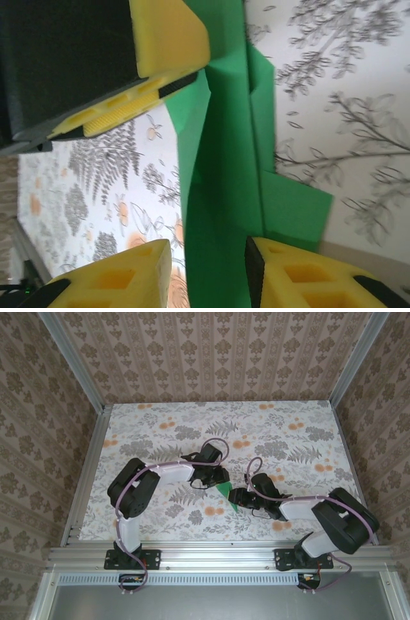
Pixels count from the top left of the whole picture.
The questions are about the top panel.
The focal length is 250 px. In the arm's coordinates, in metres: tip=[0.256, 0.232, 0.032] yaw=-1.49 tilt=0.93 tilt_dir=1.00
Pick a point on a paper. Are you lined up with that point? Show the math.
Paper: pixel (224, 180)
Where the gripper would land, going straight down: (239, 239)
Offset right in the picture: about -0.008 m
Offset up in the picture: about 0.025 m
Picture right, in the arm's axes = (cos(yaw), sin(yaw)) = (cos(-1.49), sin(-1.49)) = (0.081, -0.997)
Picture up, in the arm's axes = (-sin(yaw), cos(yaw)) = (0.997, 0.081)
Move = offset right * picture right + offset up * picture up = -0.008 * (0.081, -0.997) + 0.025 * (0.997, 0.081) = (0.024, 0.010) m
Goal = tip + move = (0.256, 0.232) + (0.024, 0.010) = (0.280, 0.242) m
Distance to move = sqrt(0.024^2 + 0.010^2) = 0.026 m
Lined up (within 0.02 m)? 0.026 >= 0.02, so no
